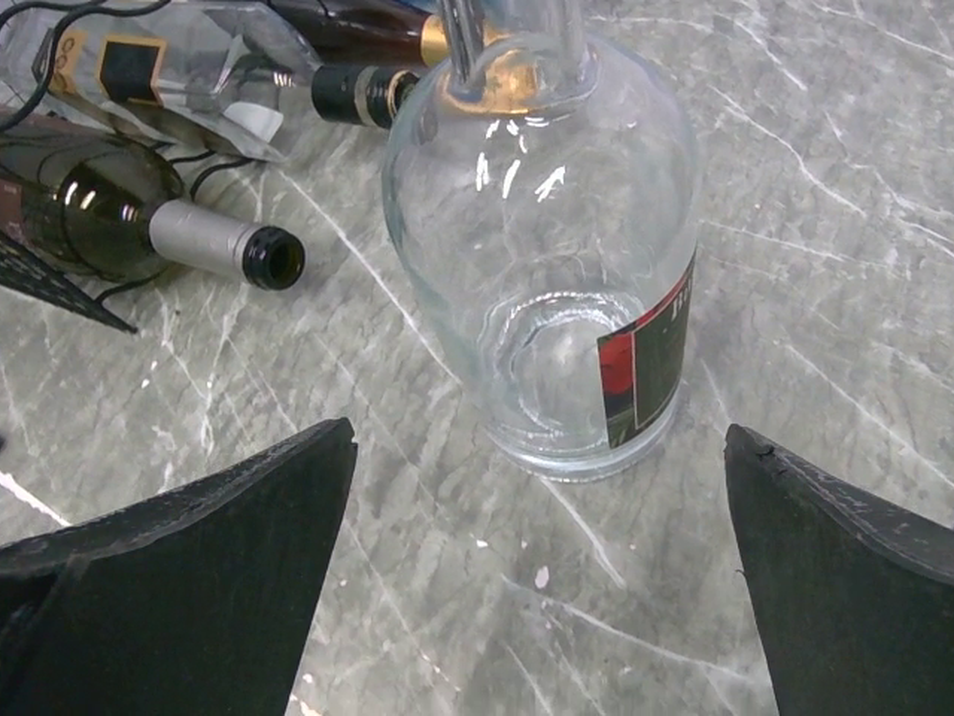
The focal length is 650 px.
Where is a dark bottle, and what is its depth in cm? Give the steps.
Location: (75, 190)
Opposite edges: (99, 276), (135, 142)
Size in the image = √((135 - 99)² + (276 - 142)²) = 139 px
Real size ≈ 6.9 cm
Distance from the camera = focal length · real size / size in the image = 650 · 6.9 / 139 = 32.3 cm
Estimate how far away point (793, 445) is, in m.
0.273
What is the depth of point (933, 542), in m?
0.082
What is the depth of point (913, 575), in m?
0.070
